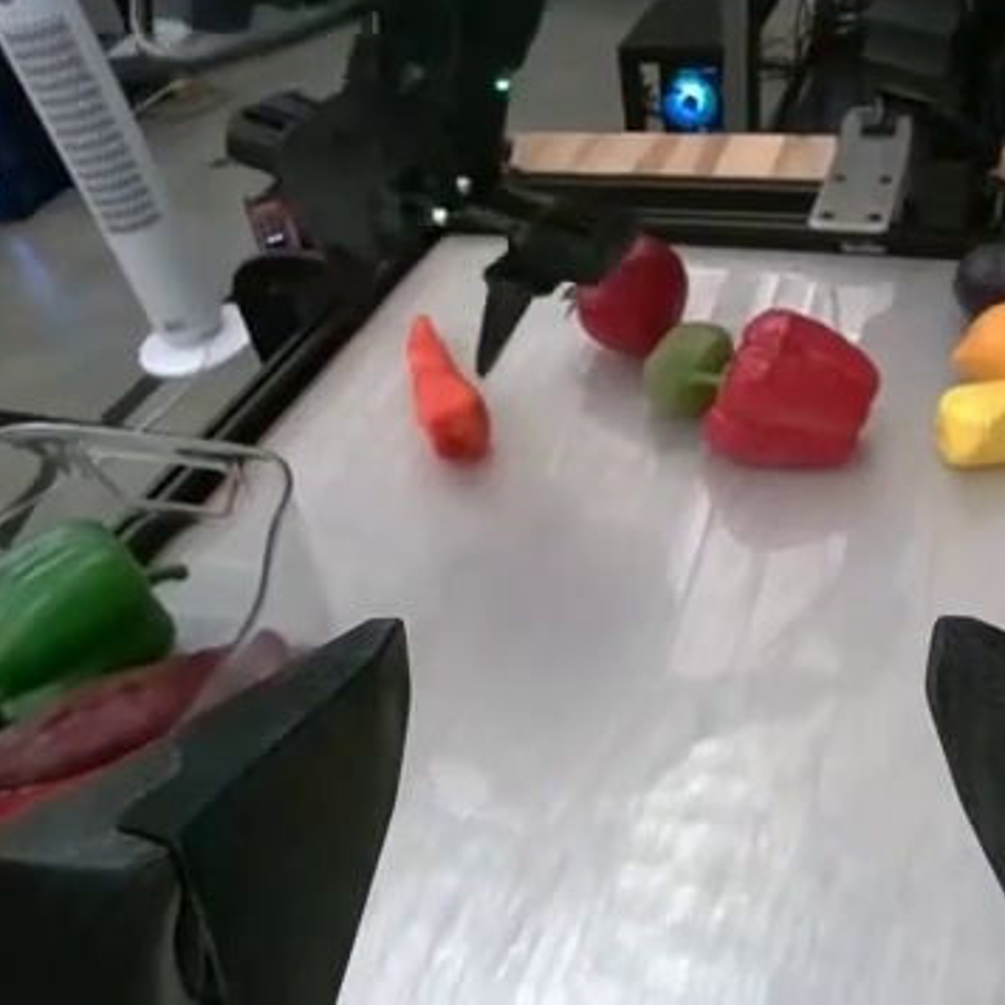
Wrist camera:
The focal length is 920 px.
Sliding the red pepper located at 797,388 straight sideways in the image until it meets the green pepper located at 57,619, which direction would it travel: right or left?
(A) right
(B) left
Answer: B
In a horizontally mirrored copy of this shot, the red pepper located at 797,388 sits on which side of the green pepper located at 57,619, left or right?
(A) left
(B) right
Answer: A
